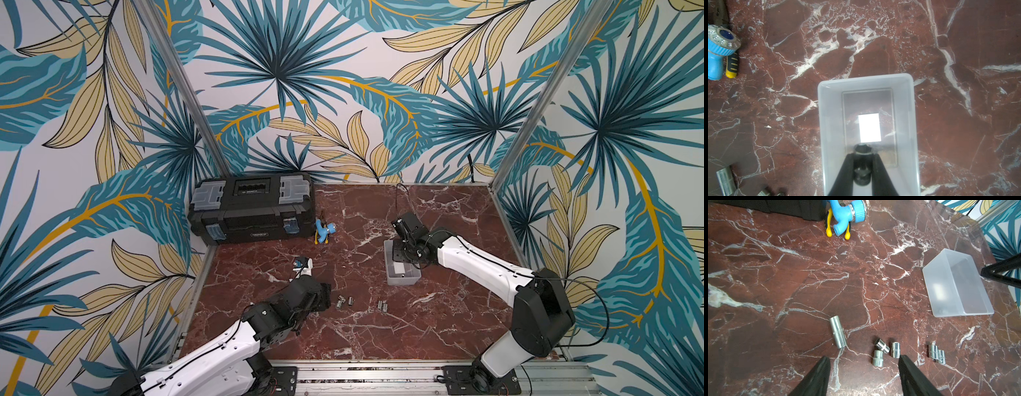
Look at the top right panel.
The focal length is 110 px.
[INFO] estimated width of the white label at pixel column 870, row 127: 0.04 m
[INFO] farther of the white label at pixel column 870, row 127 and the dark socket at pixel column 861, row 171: the white label
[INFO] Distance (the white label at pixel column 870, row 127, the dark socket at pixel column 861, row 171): 0.12 m
